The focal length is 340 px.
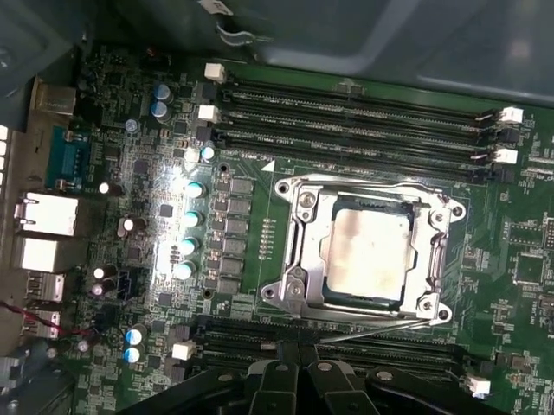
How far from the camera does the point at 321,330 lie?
18.2cm

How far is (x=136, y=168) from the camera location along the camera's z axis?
0.179 metres

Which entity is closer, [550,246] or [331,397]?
[331,397]

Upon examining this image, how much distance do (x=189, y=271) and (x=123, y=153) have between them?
71 millimetres

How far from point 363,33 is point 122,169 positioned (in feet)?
0.443

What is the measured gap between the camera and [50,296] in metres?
0.163

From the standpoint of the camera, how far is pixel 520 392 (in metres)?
0.187

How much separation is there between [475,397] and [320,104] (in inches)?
6.66

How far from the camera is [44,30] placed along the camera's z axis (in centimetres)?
11.7

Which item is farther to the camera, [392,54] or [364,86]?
[364,86]

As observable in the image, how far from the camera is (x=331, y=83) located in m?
0.181

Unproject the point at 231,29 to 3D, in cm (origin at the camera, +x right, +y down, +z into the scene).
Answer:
(-2.1, -8.4, 15.6)

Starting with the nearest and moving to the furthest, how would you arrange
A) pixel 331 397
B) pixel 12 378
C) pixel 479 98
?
pixel 331 397
pixel 12 378
pixel 479 98

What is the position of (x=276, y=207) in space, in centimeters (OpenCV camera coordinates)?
(0.0, -0.2, 18.2)

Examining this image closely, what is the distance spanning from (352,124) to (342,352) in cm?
12.0

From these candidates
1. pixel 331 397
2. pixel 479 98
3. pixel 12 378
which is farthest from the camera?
pixel 479 98

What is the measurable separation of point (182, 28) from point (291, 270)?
5.04 inches

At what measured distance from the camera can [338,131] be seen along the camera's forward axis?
7.10 inches

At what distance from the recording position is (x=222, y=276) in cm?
18.0

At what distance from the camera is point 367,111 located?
0.594ft

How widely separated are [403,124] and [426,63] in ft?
0.103

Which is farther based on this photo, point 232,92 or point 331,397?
point 232,92

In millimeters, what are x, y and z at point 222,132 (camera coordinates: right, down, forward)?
(-27, -40, 173)
